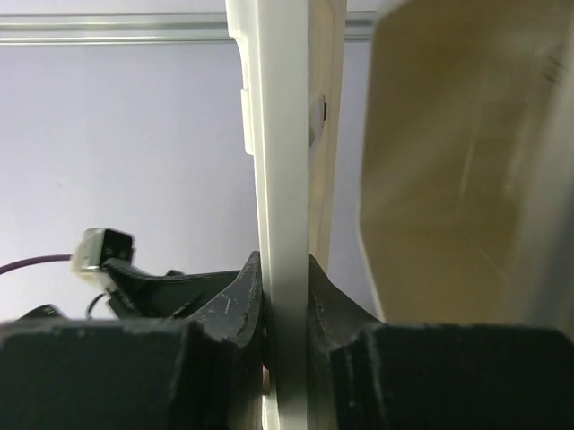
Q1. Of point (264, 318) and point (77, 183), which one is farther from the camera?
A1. Point (77, 183) is the farther one.

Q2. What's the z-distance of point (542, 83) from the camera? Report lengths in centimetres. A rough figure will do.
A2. About 30 cm from the camera.

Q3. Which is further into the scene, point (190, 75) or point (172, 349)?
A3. Point (190, 75) lies farther out.

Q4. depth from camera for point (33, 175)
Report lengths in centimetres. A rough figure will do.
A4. 53 cm or so.

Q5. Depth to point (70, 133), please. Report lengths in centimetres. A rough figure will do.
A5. It's roughly 51 cm from the lens.

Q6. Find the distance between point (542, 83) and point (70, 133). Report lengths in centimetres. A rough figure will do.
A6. 58 cm or so.

